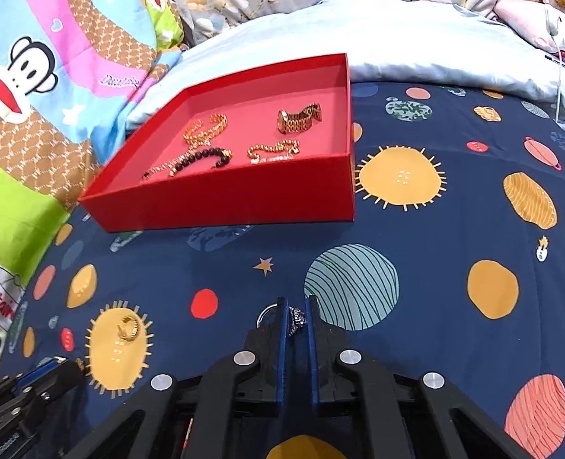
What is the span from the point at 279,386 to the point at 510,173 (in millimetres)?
221

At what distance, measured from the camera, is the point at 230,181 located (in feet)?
0.498

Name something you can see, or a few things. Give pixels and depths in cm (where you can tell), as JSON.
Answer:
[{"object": "dark bead bracelet", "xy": [205, 153]}, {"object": "silver ring", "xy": [296, 323]}, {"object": "gold watch", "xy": [297, 118], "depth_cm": 25.4}]

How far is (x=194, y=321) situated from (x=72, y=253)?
0.697 ft

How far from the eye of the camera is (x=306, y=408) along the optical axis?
0.335 feet

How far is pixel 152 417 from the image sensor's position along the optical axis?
0.157 ft

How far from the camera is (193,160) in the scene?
0.269 meters

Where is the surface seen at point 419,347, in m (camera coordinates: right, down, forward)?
(0.063, 0.055, 0.105)

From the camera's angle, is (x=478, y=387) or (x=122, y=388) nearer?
(x=478, y=387)

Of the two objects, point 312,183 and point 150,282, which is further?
point 150,282

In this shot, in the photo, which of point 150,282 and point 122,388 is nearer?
point 122,388

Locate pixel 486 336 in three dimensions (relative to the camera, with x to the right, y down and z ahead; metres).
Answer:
(0.099, 0.052, 0.095)

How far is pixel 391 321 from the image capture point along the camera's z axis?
0.117 meters

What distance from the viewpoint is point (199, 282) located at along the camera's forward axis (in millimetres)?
164

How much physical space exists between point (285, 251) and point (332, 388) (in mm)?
102

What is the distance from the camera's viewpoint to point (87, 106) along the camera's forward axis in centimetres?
40.4

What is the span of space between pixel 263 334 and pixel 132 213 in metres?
0.167

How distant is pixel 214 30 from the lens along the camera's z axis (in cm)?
90.4
